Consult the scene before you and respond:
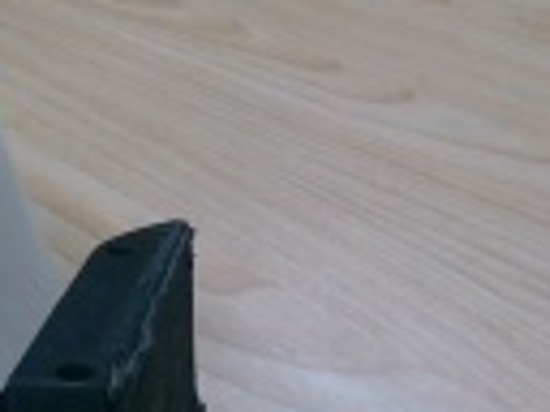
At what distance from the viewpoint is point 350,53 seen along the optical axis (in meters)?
0.360

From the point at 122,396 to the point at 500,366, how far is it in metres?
0.192

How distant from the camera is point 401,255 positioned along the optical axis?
283 millimetres

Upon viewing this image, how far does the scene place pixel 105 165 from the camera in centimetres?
33.1

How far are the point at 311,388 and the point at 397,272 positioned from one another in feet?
0.157

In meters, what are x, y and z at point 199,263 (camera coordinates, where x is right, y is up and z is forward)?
(-0.023, -0.018, 0.291)

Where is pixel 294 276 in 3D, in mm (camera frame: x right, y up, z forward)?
(6, -22, 282)

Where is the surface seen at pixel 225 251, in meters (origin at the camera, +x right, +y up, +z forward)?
(-0.015, -0.015, 0.293)

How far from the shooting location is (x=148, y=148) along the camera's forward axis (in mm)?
335

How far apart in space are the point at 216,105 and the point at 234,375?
0.403 feet

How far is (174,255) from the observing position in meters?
0.100

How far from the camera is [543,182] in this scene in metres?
0.297

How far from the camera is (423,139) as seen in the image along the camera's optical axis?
1.047 feet

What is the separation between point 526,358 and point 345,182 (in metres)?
0.089

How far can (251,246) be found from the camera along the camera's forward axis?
0.961 feet

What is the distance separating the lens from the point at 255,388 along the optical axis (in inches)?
10.02
